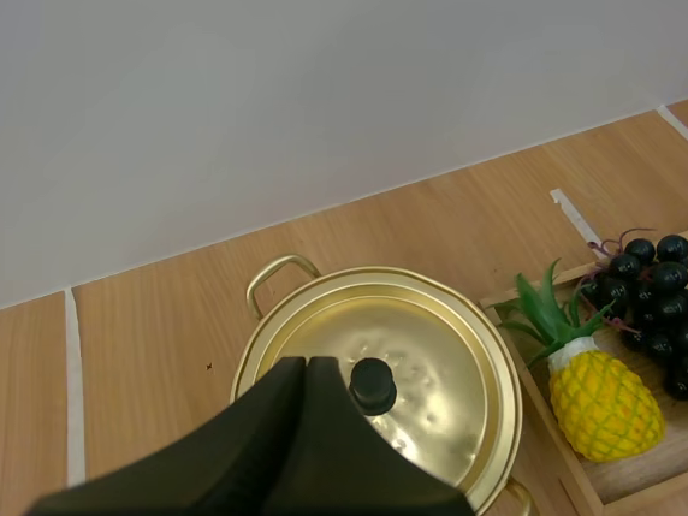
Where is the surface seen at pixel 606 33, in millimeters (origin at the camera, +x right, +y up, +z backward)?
(218, 186, -378)

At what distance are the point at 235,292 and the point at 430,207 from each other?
194 millimetres

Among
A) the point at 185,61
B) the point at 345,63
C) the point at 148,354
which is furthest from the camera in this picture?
the point at 148,354

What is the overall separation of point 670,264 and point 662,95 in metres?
0.26

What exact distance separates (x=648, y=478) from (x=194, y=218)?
38.6cm

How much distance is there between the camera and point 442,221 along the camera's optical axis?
43.0 centimetres

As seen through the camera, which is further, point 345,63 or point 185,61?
point 345,63

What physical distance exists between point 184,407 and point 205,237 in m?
0.15

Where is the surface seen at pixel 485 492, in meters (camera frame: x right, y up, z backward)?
(0.074, -0.123, -0.243)

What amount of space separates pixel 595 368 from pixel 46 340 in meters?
0.42

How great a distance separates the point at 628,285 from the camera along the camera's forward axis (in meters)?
0.33

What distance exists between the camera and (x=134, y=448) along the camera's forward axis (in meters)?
0.34

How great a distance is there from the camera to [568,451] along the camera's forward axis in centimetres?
29.5

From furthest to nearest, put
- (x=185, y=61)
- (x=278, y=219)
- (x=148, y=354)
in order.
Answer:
(x=278, y=219), (x=148, y=354), (x=185, y=61)

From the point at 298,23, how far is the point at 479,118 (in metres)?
0.20

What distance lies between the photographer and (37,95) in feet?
0.90

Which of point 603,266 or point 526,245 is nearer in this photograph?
point 603,266

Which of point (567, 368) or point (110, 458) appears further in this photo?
point (110, 458)

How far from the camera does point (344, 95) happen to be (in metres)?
0.35

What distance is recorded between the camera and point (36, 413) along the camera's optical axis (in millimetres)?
365

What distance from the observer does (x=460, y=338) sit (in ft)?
0.96

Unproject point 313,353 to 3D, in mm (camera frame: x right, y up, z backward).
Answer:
(-19, -59, -295)

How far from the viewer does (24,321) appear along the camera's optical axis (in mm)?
410
